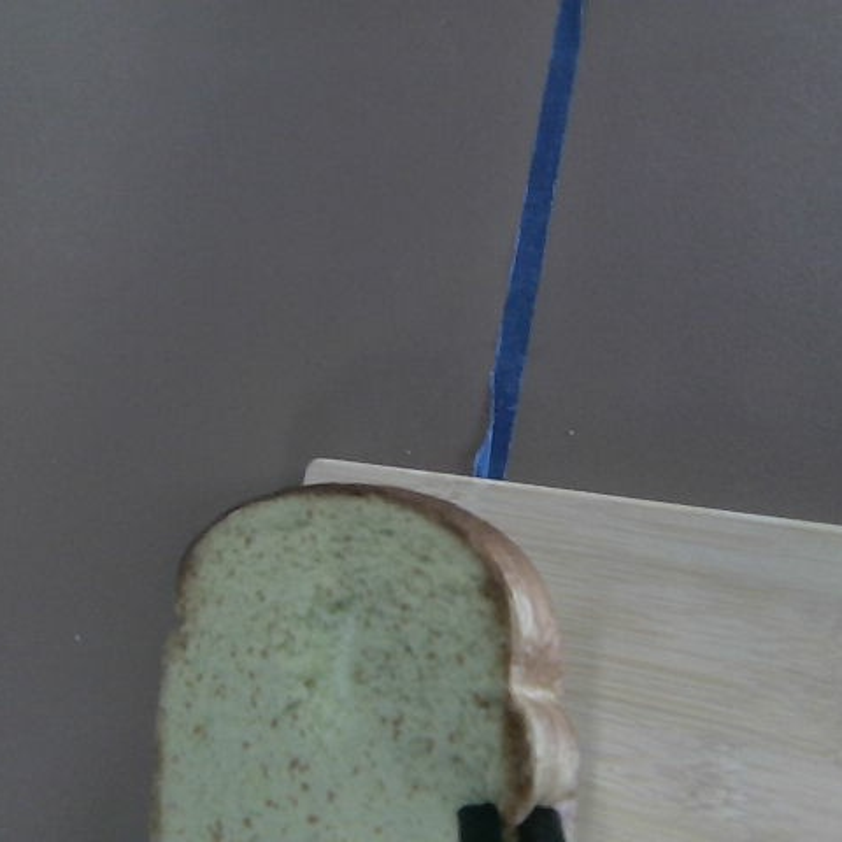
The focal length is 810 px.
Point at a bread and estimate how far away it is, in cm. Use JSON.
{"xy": [362, 676], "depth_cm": 15.1}
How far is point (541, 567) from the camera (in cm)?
22.5
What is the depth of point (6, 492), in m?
0.322
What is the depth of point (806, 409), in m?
0.226
